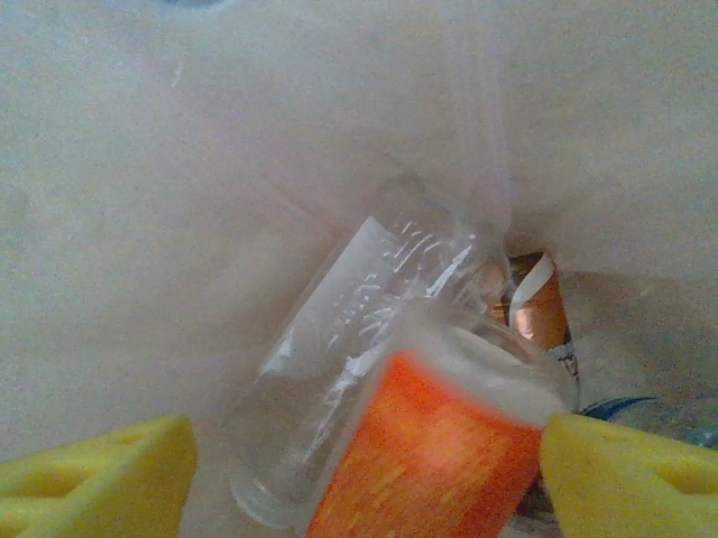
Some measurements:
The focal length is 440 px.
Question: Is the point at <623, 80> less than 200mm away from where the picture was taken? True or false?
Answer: True

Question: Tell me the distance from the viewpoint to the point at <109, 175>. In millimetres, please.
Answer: 113mm

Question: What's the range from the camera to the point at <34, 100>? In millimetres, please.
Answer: 90mm

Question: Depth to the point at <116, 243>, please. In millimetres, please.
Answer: 126mm

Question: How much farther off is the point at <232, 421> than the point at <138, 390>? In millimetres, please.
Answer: 41mm

